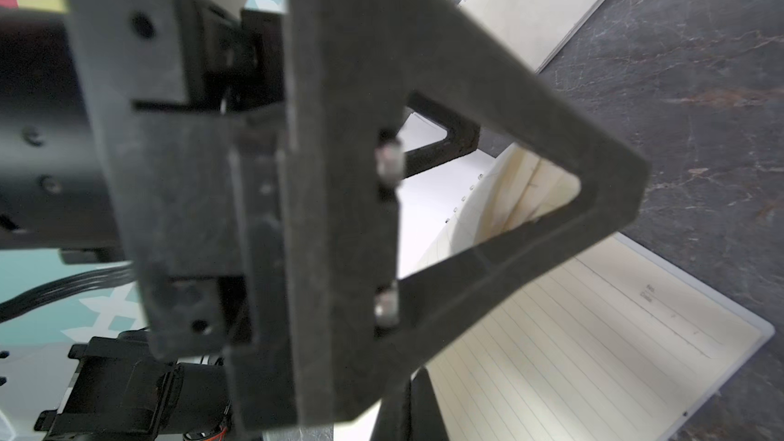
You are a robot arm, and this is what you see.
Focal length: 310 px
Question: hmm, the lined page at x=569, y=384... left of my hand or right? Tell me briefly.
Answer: My answer: right.

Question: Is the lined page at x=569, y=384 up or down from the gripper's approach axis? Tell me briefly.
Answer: It's down in the gripper's frame.

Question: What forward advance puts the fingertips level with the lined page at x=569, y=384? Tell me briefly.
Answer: Estimated 1.7 inches.

